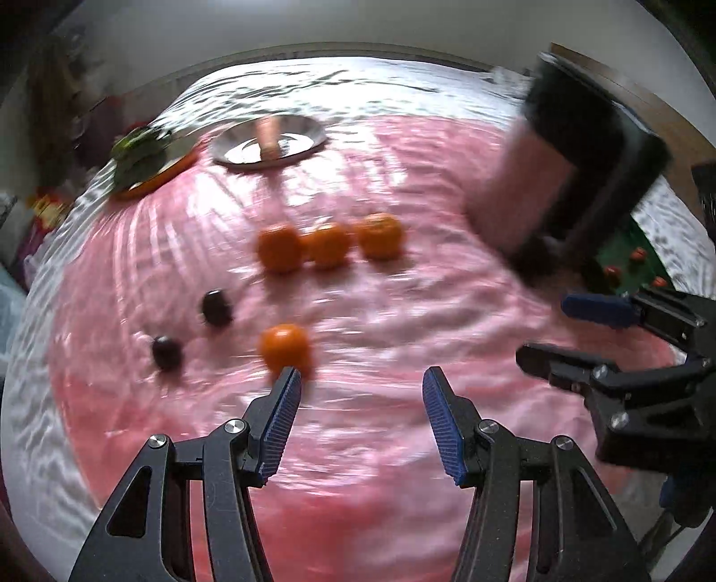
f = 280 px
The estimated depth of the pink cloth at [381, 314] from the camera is 20.9 centimeters.
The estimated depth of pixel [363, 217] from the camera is 26.7 centimeters.
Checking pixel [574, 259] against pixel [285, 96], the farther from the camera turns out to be pixel [285, 96].
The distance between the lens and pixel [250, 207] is 26.8 centimeters.
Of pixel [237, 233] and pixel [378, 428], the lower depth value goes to pixel [378, 428].
